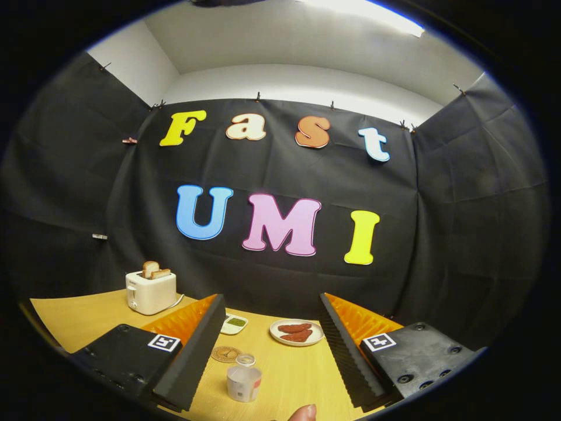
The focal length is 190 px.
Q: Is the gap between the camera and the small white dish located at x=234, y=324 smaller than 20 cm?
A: No
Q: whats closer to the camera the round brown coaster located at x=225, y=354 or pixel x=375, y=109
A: The round brown coaster located at x=225, y=354 is closer.
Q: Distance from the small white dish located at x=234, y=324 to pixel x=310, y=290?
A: Roughly 41.3 cm.
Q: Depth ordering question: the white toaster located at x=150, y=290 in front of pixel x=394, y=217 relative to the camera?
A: Yes
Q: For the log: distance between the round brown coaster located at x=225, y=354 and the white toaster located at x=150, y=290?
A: Close to 36.0 cm.
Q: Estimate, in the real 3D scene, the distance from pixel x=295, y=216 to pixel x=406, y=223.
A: I get 61.8 cm.
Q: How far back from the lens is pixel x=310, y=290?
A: Roughly 81.9 cm from the viewpoint.
